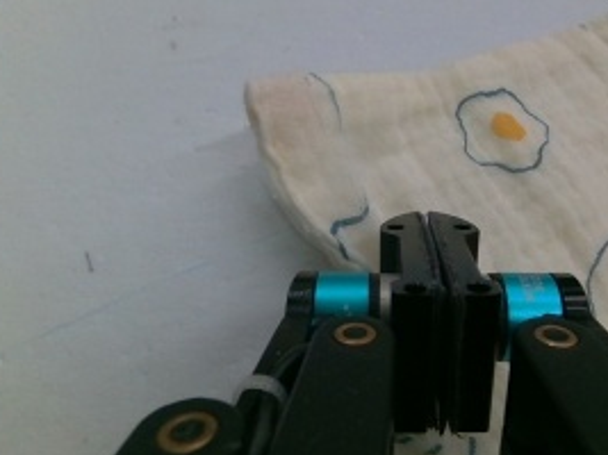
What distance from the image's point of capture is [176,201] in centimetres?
12.7

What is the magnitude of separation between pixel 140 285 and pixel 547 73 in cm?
14.2

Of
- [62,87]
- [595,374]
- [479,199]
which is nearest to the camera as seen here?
[595,374]

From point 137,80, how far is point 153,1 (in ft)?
0.116

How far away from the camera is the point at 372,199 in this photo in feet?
0.386

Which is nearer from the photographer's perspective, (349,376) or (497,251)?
(349,376)

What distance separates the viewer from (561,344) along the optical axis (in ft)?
0.221

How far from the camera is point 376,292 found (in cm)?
8.6

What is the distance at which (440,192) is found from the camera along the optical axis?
0.124 m

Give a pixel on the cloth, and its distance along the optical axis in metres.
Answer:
[602, 176], 0.132 metres

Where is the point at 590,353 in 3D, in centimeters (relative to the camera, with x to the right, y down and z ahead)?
(4.1, 1.8, 6.5)

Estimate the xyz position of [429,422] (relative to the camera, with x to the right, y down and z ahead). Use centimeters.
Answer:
(2.1, 3.3, 8.1)

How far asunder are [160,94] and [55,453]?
0.092 m

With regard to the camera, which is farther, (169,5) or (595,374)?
(169,5)

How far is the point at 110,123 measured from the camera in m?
0.139

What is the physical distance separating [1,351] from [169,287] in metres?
0.034

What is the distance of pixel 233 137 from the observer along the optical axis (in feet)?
0.441

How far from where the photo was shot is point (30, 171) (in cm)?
13.2
